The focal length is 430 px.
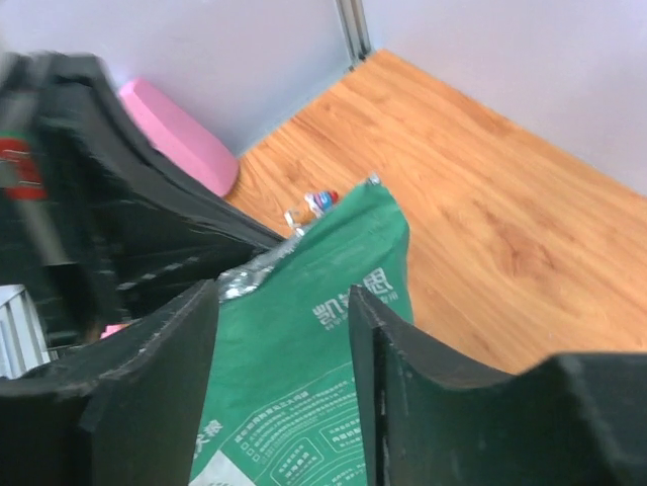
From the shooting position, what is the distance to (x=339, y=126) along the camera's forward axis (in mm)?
706

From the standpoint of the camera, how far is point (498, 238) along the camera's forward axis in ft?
1.790

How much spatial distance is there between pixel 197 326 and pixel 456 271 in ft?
1.524

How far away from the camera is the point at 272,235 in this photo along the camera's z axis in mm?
209

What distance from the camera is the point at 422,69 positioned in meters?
0.716

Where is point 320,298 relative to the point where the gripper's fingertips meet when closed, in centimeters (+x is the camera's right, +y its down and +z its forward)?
(1.3, 0.8, 5.4)

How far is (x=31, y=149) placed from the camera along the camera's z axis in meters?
0.115

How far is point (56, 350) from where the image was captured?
6.26 inches

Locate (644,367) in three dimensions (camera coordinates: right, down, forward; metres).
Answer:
(0.025, 0.010, 0.035)

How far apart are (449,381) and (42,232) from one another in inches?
4.93

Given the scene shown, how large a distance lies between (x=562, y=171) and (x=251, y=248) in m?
0.509

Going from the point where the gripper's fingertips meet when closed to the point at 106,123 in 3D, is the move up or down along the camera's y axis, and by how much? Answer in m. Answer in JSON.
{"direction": "up", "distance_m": 0.059}

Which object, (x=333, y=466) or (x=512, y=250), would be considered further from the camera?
(x=512, y=250)

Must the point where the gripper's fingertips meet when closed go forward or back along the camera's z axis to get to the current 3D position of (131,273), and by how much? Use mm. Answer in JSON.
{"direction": "forward", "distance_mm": 25}

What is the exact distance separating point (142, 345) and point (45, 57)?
118mm

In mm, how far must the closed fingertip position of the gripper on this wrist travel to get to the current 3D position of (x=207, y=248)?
54

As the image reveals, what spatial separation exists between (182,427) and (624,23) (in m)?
0.500

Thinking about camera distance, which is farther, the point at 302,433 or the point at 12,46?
the point at 12,46

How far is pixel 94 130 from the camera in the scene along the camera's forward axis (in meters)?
0.133

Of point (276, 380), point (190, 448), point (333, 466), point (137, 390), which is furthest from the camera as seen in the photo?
point (333, 466)

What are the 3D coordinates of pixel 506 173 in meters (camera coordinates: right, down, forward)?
(0.242, -0.092, 0.586)

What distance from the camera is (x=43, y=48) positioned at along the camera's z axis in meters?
0.511

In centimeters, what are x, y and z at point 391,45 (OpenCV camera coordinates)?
(11.6, -33.8, 74.4)

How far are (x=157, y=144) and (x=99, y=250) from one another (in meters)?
0.509

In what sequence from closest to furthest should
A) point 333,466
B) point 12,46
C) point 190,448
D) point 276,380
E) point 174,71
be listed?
point 190,448 → point 276,380 → point 333,466 → point 12,46 → point 174,71

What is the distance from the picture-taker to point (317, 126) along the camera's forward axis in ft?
2.357
